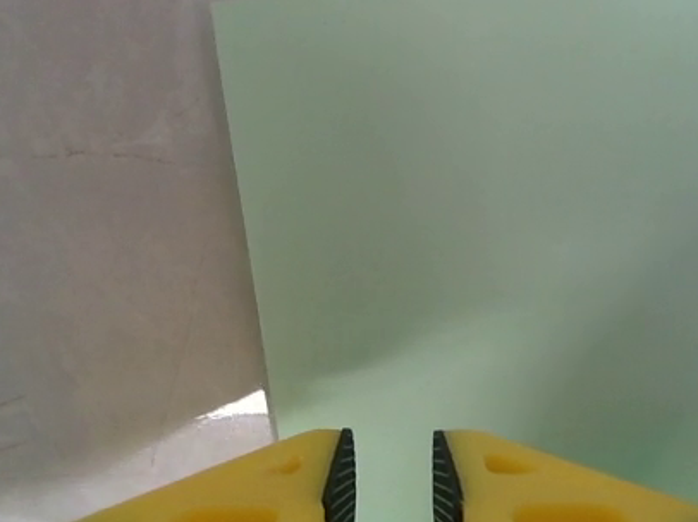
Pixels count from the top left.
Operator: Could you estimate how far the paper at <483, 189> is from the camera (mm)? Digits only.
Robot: 110
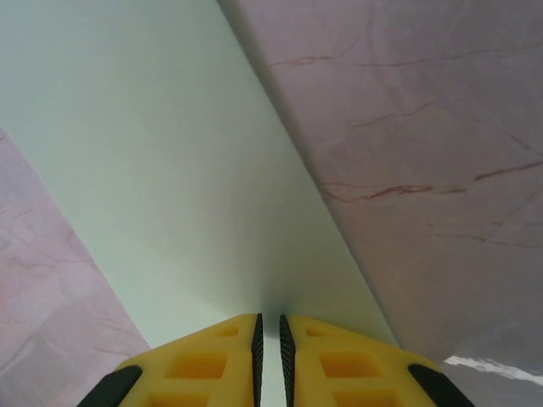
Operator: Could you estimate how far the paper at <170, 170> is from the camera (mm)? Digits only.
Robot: 85
